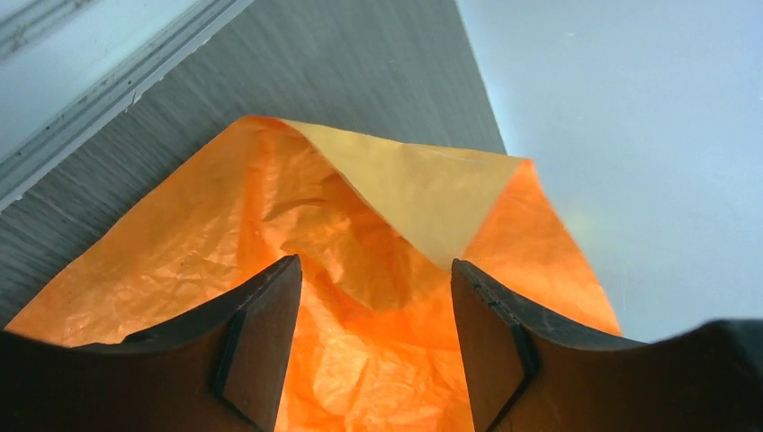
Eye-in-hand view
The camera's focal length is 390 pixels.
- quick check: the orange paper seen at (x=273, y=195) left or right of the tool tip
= left
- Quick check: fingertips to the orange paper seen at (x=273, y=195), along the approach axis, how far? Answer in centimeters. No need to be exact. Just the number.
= 4
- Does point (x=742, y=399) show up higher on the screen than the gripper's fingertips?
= no
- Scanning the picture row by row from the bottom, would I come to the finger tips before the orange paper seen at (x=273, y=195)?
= yes
